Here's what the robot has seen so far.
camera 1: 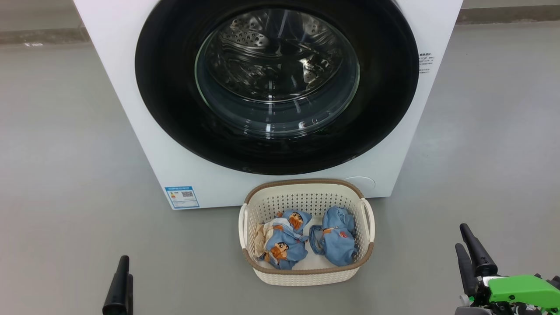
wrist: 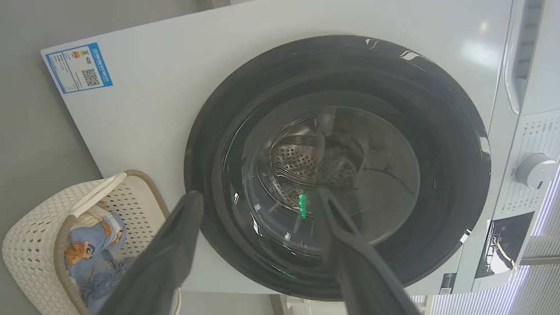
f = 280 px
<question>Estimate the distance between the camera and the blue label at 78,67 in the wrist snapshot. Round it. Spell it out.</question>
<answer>Forty-three centimetres</answer>
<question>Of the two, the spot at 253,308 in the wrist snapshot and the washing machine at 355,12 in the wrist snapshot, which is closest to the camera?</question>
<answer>The washing machine at 355,12 in the wrist snapshot</answer>
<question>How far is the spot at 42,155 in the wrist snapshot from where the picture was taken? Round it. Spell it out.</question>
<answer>Forty-four centimetres</answer>
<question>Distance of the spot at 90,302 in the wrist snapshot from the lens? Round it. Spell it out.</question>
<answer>Forty-four centimetres</answer>
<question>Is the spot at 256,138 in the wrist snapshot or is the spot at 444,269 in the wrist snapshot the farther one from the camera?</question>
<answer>The spot at 444,269 in the wrist snapshot</answer>
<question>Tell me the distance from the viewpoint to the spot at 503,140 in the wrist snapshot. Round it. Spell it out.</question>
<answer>Forty-three centimetres</answer>
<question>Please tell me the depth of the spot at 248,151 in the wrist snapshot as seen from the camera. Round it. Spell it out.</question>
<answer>Forty-seven centimetres</answer>
